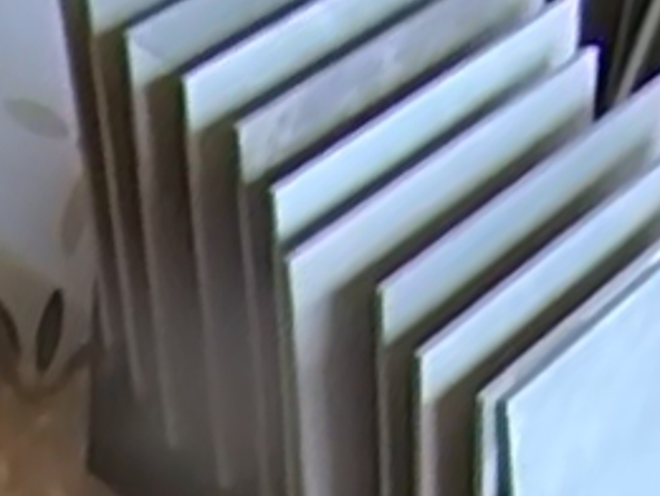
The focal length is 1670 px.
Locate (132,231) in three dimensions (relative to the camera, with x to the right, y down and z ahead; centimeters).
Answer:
(-16.7, -1.4, 141.8)

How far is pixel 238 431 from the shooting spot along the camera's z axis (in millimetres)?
1366

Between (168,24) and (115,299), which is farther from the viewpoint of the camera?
(115,299)

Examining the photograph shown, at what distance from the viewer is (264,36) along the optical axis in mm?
1204

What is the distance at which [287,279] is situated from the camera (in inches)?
47.15

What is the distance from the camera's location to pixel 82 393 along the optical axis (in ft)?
5.29

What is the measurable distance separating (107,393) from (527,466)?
0.49 meters

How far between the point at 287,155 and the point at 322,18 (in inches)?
4.35

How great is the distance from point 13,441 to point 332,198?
648 mm

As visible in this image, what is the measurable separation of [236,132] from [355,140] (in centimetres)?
8.6

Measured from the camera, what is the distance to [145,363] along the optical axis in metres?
1.48

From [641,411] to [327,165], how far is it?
0.35 m

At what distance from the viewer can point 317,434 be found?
4.237 ft

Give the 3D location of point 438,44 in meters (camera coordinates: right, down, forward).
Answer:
(0.080, -0.151, 1.269)

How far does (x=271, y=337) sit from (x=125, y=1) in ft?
0.90

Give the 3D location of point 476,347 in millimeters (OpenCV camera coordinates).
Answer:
(102, 70, 1176)

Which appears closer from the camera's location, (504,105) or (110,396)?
(504,105)

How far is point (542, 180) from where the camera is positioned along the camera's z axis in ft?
4.18

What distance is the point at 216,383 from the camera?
4.473ft

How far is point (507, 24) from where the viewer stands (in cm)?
129.9

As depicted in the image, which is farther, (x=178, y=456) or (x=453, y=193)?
(x=178, y=456)
